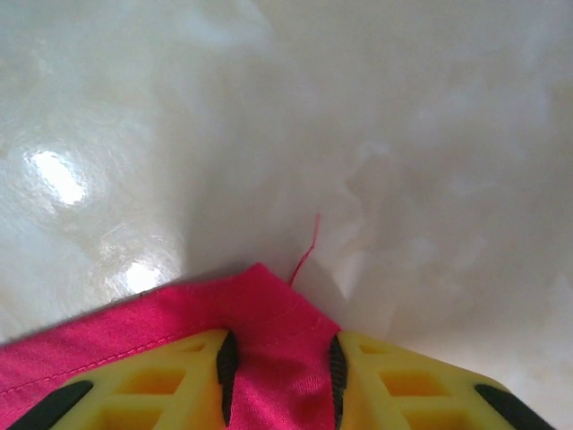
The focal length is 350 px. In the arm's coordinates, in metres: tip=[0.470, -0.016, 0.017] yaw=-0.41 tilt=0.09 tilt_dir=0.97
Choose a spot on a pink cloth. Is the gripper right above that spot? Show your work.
Pink cloth: pixel (283, 391)
Where the gripper would land: (283, 346)
Offset right in the image ≈ 0.000 m
Offset up in the image ≈ -0.012 m
Image right, in the arm's axes = (cos(yaw), sin(yaw)) = (cos(-0.41), sin(-0.41)) = (0.917, -0.399)
Image up, in the arm's axes = (-sin(yaw), cos(yaw)) = (0.399, 0.917)
Move = offset right × image right + offset up × image up = 0.000 × (0.917, -0.399) + (-0.012) × (0.399, 0.917) = (-0.005, -0.011) m
Goal = tip + move = (0.470, -0.016) + (-0.005, -0.011) = (0.465, -0.027) m
Length of the move = √((-0.005)² + (-0.011)²) = 0.012 m
Lined up (within 0.02 m)? 0.012 < 0.02, so yes
